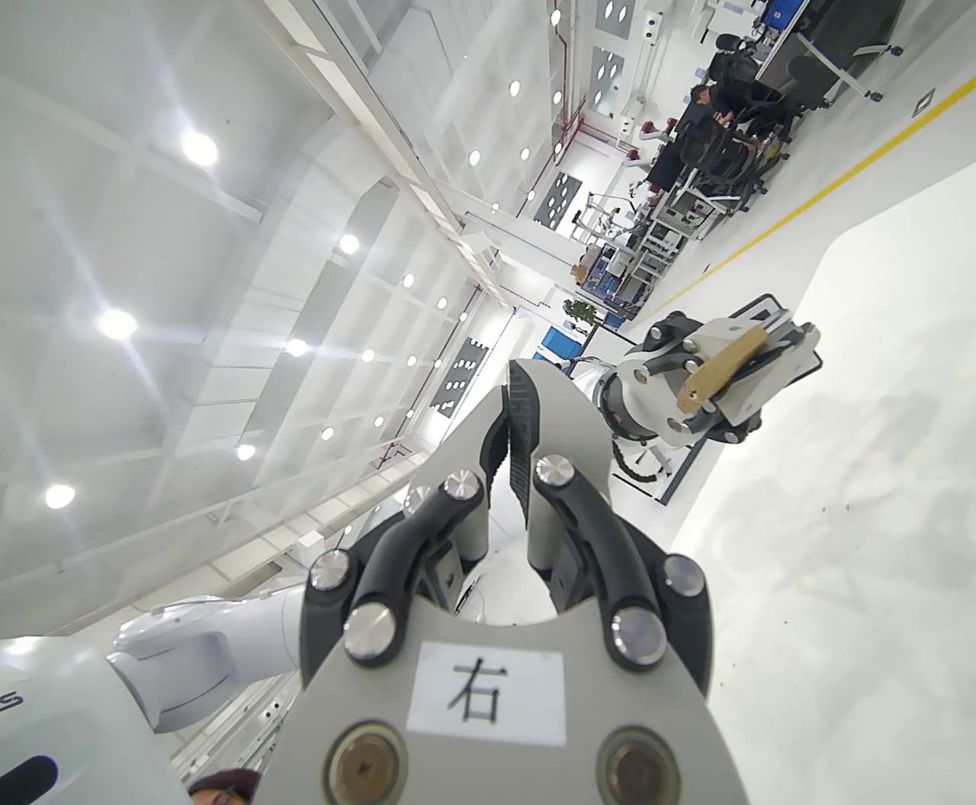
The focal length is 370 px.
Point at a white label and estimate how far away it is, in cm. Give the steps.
Location: (469, 691)
Opposite edges: (414, 687), (564, 700)
Size in the image = √((564 - 414)² + (700 - 687)²) = 151 px
Actual size ≈ 2.1 cm
Distance = focal length · actual size / size in the image = 370 · 2.1 / 151 = 5.1 cm
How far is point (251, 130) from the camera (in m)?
2.800
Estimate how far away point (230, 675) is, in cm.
38.5
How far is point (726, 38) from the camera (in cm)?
301.4
